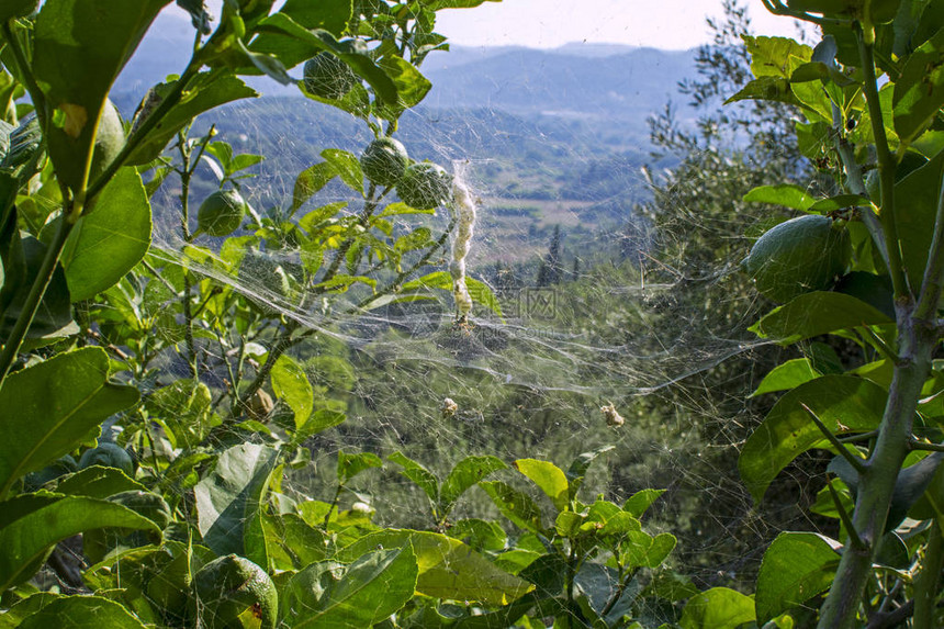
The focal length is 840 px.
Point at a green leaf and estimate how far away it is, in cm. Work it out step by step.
Location: (447, 566)
Edge pixels: (361, 538), (526, 593)
Apparent span = √((526 - 361)² + (593 - 538)²) = 174 px
True span ≈ 11.9 cm
Distance from the camera = focal length × true span / apparent span = 840 × 11.9 / 174 = 57.4 cm
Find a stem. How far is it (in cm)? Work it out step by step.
Location: (884, 170)
Edge pixels: (860, 25), (901, 298)
Apparent span = √((901 - 860)² + (298 - 25)²) = 276 px
True span ≈ 14.4 cm
Distance from the camera = focal length × true span / apparent span = 840 × 14.4 / 276 = 43.8 cm
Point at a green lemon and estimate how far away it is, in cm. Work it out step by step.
Location: (798, 257)
Edge pixels: (751, 277), (847, 236)
Apparent span = √((847 - 751)² + (277 - 236)²) = 104 px
True span ≈ 6.8 cm
Distance from the camera = focal length × true span / apparent span = 840 × 6.8 / 104 = 54.9 cm
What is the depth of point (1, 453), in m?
0.398
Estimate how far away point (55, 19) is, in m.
0.348
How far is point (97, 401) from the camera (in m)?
0.410
